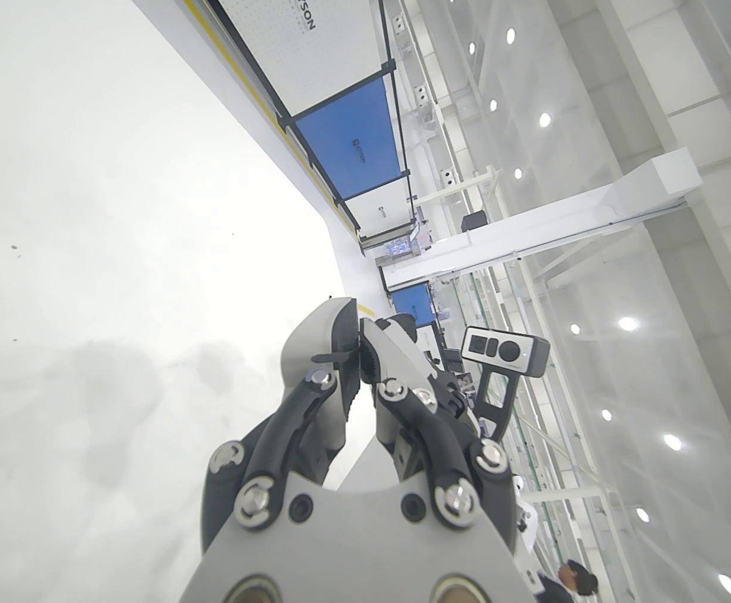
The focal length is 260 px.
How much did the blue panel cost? The photo can't tell you that.
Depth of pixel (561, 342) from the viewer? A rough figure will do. 4.1 metres
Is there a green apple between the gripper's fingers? No, there isn't.
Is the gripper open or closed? The gripper is closed, or very nearly so, with its fingertips together.
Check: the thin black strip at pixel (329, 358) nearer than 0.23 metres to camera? yes
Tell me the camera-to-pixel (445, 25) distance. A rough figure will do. 4.2 metres
